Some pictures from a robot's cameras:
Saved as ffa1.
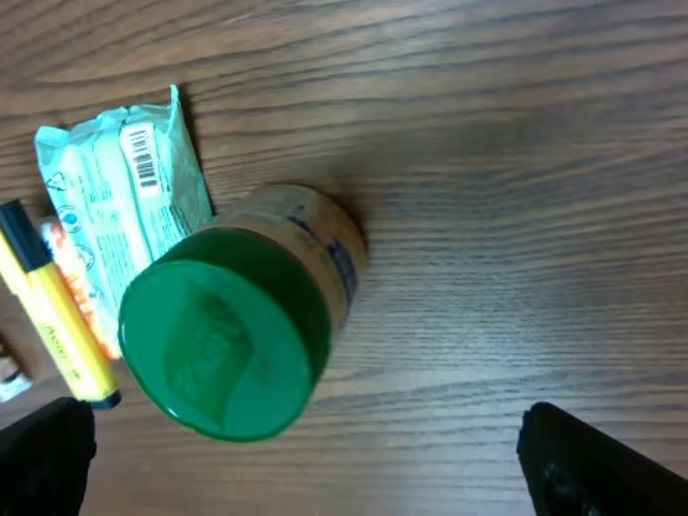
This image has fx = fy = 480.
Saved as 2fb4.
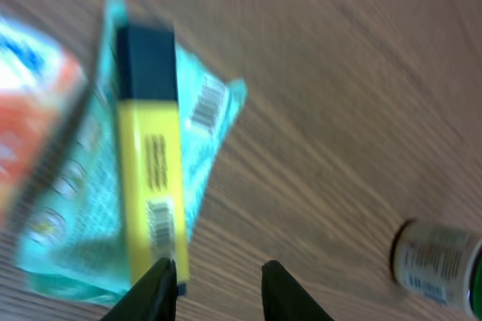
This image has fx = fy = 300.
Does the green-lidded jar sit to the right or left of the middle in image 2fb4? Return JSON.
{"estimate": "right"}
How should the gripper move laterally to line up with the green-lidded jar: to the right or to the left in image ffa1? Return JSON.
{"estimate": "left"}
